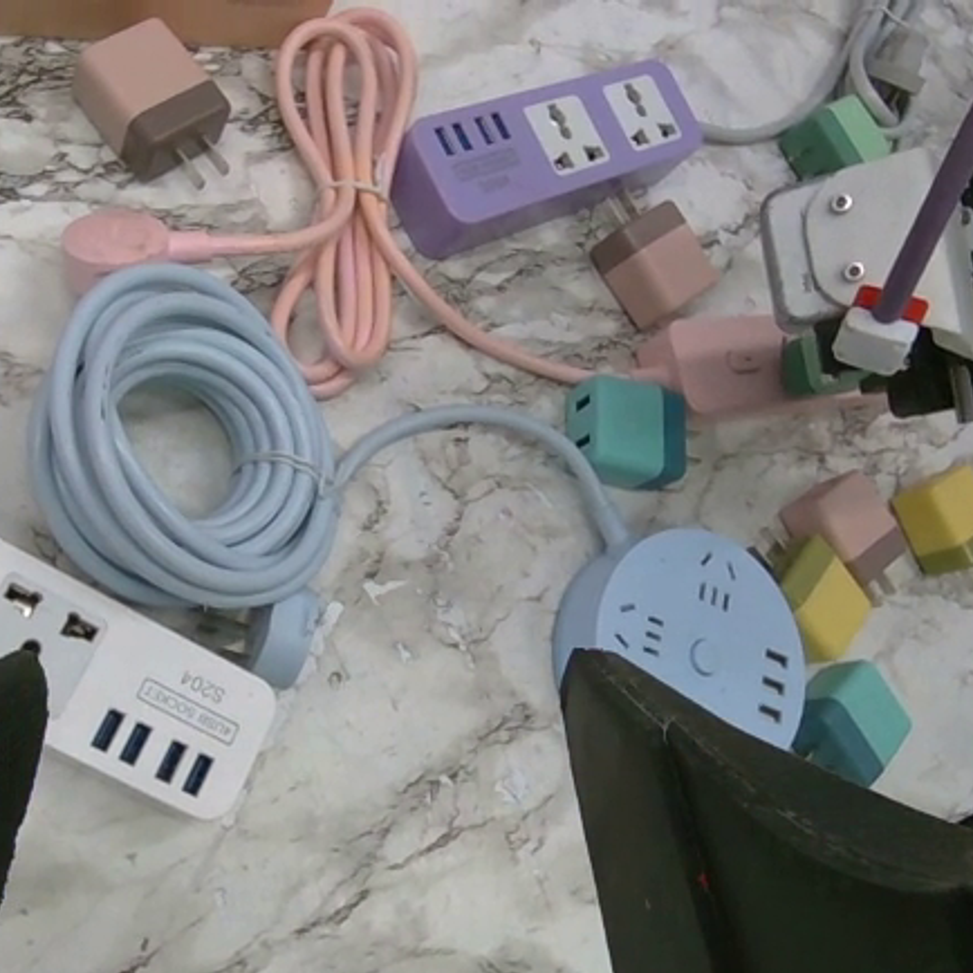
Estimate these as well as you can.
width of the teal plug located at (624,413): 50 mm
distance between the teal plug located at (624,413) and the yellow plug located at (947,510): 196 mm
distance from camera to the yellow plug located at (947,510): 476 mm
